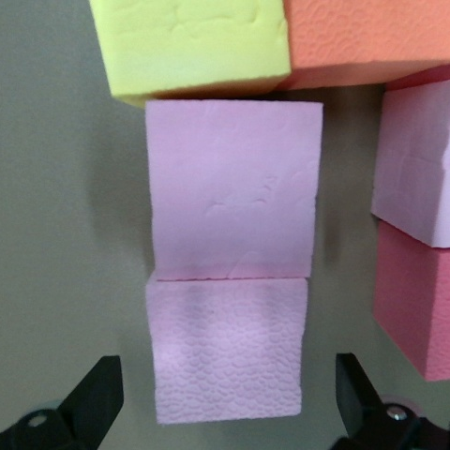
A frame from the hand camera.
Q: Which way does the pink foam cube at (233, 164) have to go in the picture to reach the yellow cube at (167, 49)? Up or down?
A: up
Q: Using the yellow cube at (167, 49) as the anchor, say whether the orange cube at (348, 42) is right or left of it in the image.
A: right
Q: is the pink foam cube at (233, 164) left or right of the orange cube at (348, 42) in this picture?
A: left
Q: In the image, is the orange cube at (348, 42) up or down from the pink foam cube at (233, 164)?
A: up
